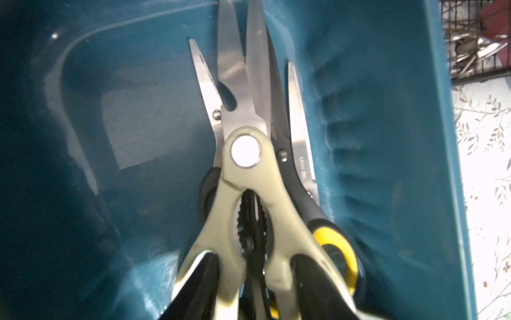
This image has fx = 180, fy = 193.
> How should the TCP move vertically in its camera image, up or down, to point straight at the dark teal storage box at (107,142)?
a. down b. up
b. up
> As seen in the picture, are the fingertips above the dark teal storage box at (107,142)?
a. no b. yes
a. no
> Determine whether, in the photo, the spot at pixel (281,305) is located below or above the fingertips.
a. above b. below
b. below
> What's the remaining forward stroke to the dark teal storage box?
21 mm.
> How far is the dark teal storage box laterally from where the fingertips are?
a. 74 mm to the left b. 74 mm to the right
a. 74 mm to the left
